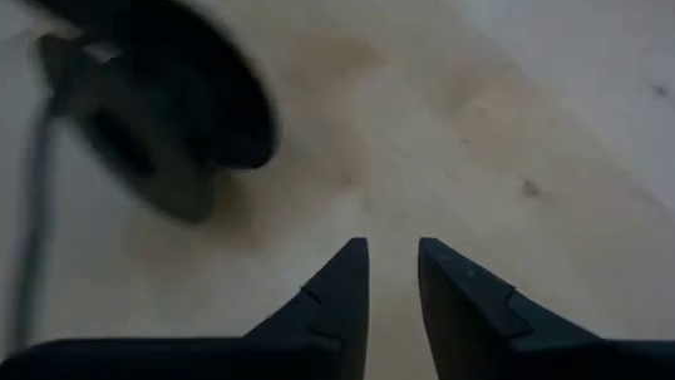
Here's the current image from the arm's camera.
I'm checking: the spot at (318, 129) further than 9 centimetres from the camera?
Yes
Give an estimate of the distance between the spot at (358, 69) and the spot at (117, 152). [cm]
About 10.0 centimetres
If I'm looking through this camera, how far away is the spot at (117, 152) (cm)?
About 13.3 centimetres
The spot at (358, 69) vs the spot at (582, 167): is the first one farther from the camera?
Yes
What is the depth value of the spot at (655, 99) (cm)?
About 15.8 centimetres
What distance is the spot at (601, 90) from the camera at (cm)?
About 16.1 centimetres
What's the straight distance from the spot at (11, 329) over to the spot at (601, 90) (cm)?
About 24.6 centimetres
